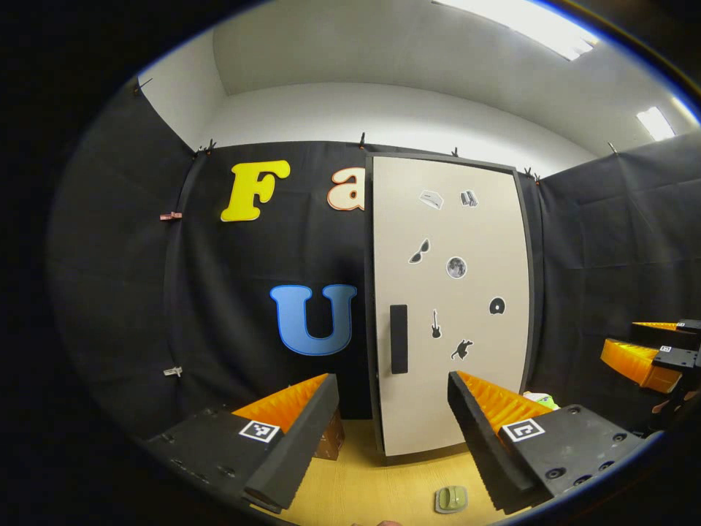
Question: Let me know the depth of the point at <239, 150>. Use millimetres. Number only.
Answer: 942

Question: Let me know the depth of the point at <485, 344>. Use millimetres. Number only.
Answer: 413

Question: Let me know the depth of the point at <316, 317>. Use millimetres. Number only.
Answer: 890

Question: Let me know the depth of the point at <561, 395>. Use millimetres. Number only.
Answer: 670

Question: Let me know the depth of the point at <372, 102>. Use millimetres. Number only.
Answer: 1082

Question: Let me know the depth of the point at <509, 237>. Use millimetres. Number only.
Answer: 443

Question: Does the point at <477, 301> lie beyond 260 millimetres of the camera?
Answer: yes

